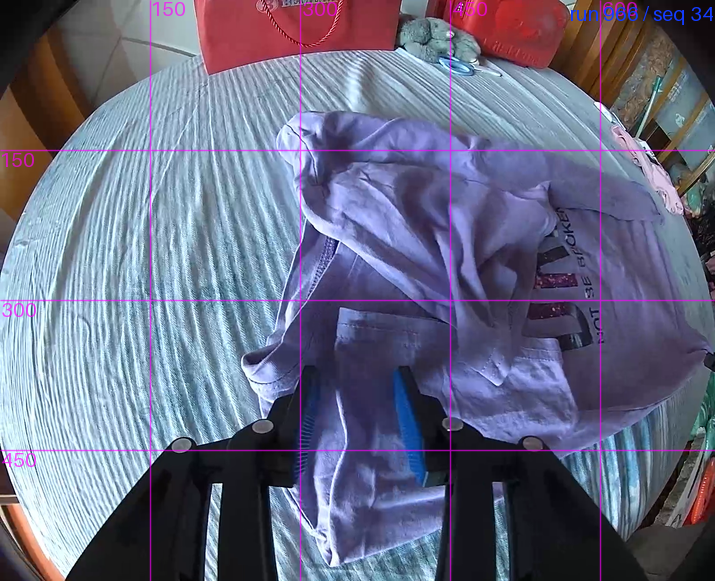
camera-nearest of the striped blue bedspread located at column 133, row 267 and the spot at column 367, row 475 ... The spot at column 367, row 475
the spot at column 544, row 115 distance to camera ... 259 mm
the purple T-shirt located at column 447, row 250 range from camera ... 136 mm
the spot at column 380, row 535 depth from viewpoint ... 98 mm
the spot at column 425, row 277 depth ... 136 mm
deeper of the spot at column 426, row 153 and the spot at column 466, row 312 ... The spot at column 426, row 153
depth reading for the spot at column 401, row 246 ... 139 mm
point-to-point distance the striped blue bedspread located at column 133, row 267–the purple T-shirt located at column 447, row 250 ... 205 mm
